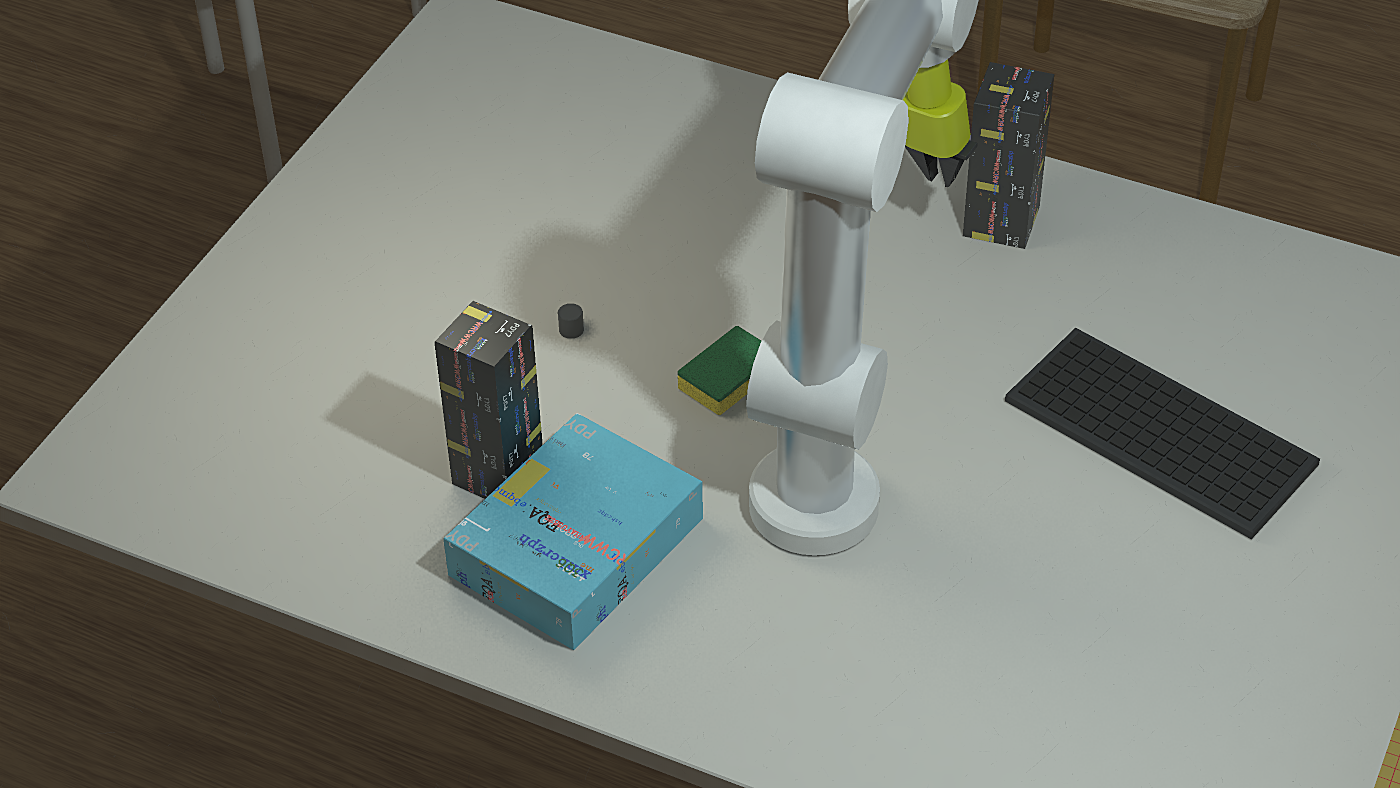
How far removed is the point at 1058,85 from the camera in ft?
14.400

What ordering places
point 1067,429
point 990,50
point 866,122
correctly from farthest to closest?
point 990,50 → point 1067,429 → point 866,122

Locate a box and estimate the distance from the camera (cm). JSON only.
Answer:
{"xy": [488, 397], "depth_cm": 245.1}

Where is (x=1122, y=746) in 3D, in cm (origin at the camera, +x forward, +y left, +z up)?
(235.0, -39.4, -32.8)

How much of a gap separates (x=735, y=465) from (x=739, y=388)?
9.4 cm

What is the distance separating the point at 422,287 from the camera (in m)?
2.791

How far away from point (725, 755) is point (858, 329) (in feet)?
1.365

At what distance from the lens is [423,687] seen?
3.500 m

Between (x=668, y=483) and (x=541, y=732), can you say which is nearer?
(x=668, y=483)

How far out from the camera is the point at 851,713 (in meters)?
2.380

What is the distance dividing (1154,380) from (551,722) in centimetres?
74.6

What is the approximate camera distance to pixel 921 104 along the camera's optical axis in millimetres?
2612

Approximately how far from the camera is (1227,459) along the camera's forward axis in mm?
2578

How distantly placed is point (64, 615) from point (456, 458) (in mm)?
1262

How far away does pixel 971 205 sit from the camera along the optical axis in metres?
2.800

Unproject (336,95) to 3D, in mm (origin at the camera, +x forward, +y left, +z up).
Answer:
(4396, 633, 520)

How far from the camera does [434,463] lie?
2608 mm

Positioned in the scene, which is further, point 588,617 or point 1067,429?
point 1067,429
